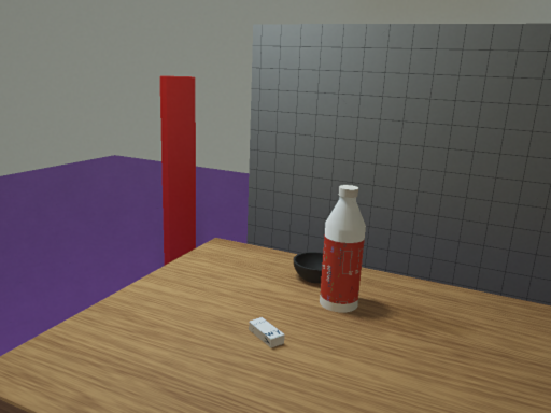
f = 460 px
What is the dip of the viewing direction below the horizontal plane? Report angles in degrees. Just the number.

16

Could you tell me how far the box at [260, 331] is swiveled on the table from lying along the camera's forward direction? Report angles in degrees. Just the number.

37

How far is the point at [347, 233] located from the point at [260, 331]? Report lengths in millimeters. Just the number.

198

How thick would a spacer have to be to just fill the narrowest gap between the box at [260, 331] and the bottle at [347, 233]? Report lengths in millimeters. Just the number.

121

